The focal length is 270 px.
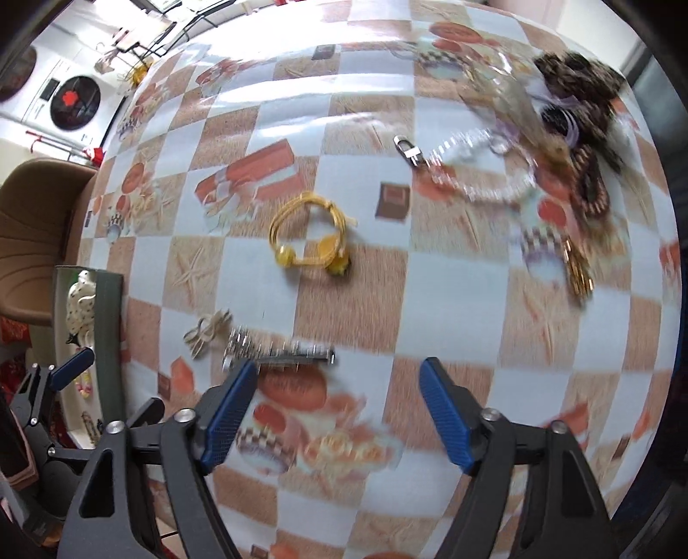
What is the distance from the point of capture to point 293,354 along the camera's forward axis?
164 mm

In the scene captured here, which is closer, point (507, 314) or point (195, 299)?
point (507, 314)

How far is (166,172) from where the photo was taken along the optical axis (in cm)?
21.0

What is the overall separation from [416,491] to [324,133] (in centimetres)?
26.9

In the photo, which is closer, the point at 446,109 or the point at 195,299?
the point at 446,109

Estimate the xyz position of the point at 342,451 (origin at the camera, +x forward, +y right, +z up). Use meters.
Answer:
(0.158, 0.003, -0.108)

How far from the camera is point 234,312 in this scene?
18.1cm

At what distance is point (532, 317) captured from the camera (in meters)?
0.134

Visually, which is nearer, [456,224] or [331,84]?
[456,224]

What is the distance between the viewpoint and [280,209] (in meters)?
0.176

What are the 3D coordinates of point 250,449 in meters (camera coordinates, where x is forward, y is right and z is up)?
(0.174, -0.068, -0.122)

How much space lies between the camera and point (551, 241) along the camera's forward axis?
132mm

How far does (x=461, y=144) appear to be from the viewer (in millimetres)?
148

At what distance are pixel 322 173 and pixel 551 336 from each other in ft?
0.627

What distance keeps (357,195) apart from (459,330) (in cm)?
10.6

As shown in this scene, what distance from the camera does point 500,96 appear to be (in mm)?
131

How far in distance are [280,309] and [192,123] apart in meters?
0.225
